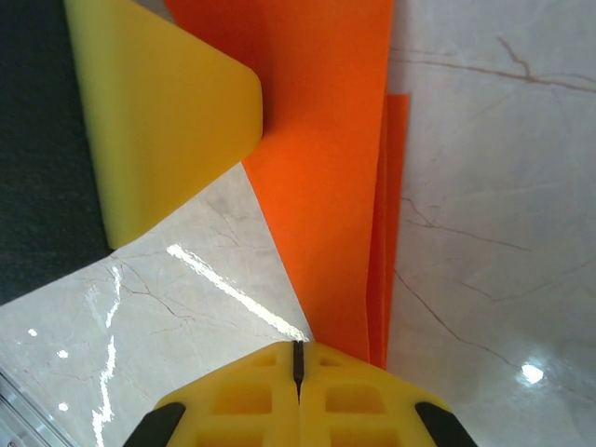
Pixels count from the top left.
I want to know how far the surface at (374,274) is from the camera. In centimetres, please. 7.6 centimetres
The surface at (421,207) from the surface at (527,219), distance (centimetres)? 1.8 centimetres
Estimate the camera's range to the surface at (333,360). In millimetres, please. 79 millimetres
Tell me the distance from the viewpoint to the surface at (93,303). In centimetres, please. 14.7 centimetres
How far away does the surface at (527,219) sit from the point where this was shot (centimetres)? 6.3 centimetres
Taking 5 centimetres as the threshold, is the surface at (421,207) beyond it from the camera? yes
